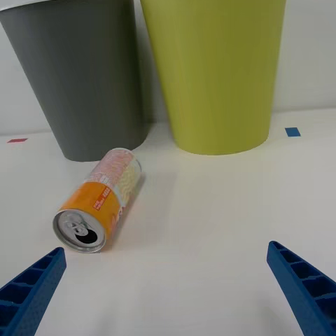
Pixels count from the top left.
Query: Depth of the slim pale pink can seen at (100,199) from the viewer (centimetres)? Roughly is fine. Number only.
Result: 26
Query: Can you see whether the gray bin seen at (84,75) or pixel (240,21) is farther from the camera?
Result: gray bin seen at (84,75)
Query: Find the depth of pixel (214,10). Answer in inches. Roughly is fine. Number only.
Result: 12
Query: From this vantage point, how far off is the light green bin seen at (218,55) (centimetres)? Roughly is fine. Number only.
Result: 33
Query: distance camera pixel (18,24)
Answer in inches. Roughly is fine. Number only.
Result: 14
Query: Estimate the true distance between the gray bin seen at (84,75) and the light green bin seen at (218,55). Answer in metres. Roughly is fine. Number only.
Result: 0.18
